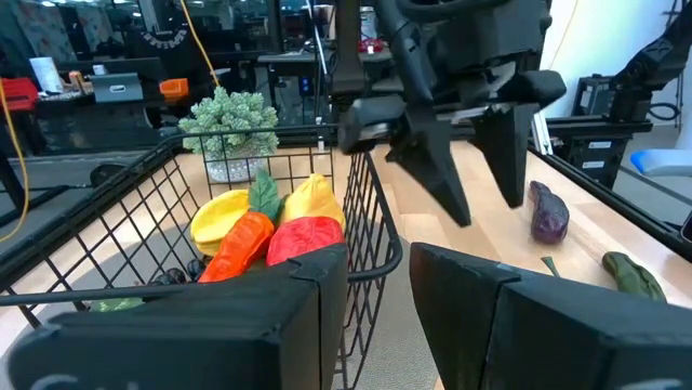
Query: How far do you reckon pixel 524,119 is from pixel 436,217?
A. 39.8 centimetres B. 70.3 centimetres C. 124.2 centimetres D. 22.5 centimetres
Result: D
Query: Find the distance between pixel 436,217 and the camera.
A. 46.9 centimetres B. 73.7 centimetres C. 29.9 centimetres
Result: A
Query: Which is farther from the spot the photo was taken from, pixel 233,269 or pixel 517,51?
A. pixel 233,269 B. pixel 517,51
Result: A
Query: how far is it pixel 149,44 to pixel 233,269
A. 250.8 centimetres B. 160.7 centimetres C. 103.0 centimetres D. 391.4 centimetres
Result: A
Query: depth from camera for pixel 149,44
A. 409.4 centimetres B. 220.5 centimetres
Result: B
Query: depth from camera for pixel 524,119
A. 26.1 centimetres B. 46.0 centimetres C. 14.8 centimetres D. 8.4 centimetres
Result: A
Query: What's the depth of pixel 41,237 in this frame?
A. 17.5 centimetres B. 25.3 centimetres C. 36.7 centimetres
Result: C
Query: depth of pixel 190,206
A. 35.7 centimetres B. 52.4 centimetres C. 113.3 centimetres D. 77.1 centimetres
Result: B
